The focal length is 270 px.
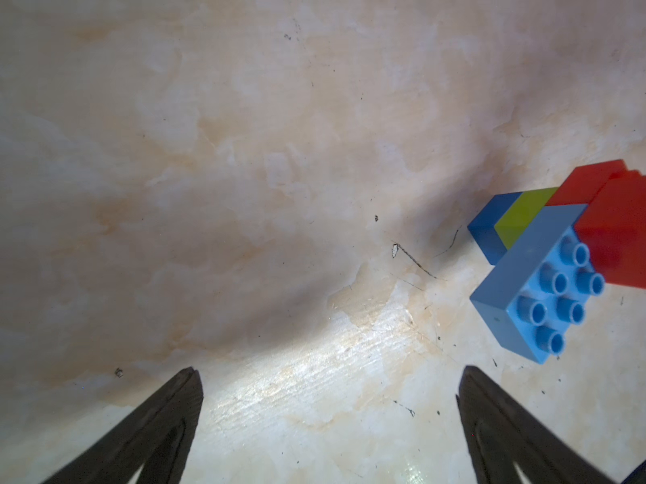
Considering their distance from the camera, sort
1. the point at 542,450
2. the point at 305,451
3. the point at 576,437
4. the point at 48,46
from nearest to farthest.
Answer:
the point at 542,450
the point at 48,46
the point at 305,451
the point at 576,437

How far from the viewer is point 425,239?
6.44 inches

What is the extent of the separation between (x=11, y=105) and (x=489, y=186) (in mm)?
243

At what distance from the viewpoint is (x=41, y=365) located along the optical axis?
0.11m

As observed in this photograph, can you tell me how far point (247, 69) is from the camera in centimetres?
13.0

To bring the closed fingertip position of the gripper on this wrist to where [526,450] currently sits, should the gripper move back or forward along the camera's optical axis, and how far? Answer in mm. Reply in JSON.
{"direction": "back", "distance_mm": 31}

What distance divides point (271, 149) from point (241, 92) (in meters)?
0.03

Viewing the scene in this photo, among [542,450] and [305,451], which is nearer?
[542,450]

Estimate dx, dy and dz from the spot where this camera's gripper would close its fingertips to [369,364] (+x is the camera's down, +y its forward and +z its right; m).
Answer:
(0.017, 0.058, 0.025)

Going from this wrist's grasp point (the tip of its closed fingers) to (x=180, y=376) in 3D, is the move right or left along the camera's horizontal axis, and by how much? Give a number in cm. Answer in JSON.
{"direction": "left", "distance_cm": 4.6}

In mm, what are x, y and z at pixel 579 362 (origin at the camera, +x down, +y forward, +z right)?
(85, 206, 194)

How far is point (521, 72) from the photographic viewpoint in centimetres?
18.1

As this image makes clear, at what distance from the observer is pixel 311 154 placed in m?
0.14

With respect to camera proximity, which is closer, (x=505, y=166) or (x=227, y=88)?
(x=227, y=88)

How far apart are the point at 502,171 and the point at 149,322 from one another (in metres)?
0.22

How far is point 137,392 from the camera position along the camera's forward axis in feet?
0.40

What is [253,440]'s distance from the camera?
13.8 centimetres

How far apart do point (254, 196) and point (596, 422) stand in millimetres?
300

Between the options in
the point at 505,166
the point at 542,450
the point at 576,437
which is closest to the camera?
the point at 542,450

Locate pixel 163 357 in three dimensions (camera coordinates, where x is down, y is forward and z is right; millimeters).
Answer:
(48, 125, -72)

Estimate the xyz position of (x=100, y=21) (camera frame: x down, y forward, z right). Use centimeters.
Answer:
(-8.8, 11.3, -9.5)

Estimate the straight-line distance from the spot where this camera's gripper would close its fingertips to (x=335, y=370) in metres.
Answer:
0.06

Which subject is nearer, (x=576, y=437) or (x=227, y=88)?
(x=227, y=88)

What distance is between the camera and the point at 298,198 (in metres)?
0.14

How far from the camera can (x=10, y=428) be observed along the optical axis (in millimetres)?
111
